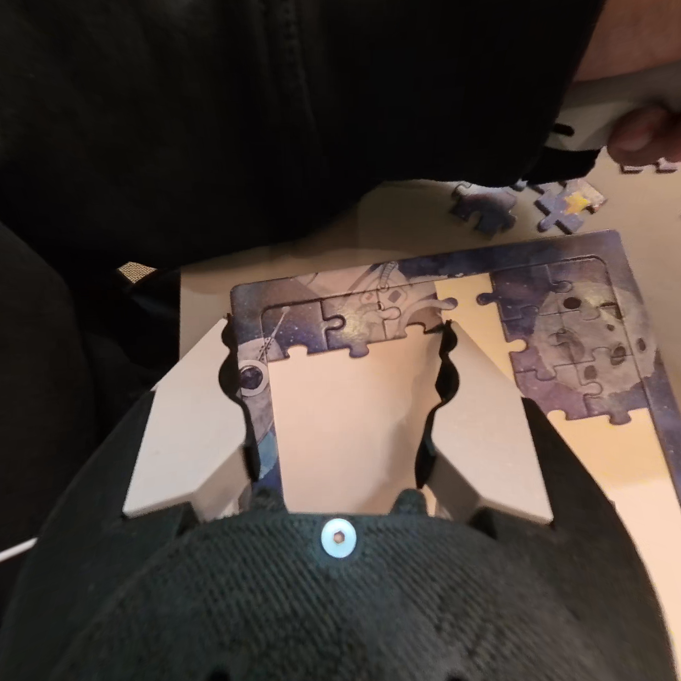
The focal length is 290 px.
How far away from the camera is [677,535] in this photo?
0.137 meters

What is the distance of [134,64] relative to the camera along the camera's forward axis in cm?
9.7

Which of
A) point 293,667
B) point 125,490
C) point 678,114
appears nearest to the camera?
point 293,667

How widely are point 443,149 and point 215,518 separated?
0.425 feet

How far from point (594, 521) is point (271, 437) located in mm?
121

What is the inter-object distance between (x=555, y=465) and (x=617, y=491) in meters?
0.122

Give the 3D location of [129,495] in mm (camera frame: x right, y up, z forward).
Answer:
(-44, -32, 60)

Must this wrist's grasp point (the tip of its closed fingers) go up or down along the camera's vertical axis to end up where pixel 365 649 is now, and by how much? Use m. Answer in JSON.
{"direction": "down", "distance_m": 0.056}

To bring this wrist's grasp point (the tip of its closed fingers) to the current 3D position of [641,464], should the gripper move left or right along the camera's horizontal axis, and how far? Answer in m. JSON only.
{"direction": "right", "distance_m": 0.149}

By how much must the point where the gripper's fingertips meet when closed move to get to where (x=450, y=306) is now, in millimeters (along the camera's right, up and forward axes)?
(59, 4, 1)

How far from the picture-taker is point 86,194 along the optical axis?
4.89 inches

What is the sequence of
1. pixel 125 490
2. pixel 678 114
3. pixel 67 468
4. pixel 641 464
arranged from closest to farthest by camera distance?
pixel 125 490, pixel 678 114, pixel 67 468, pixel 641 464

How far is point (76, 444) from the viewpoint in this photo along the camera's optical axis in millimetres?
121

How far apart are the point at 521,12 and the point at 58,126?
6.11 inches

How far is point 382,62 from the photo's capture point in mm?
81

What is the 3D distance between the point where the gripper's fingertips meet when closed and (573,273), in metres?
0.130

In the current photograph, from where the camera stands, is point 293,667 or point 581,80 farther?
point 581,80

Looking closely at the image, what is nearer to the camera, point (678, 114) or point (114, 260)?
point (678, 114)

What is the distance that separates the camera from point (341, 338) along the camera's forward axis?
0.492 feet

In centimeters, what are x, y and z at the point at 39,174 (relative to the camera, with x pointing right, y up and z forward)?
(-12.4, 6.9, 11.8)

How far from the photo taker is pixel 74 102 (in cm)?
10.5

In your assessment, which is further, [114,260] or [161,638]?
[114,260]

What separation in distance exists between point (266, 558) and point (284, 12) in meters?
0.131

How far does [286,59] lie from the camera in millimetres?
86

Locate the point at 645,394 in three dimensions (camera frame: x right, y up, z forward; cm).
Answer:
(15.7, -2.8, 14.7)

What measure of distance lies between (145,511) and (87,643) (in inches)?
0.78

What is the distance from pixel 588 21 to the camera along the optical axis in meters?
0.064
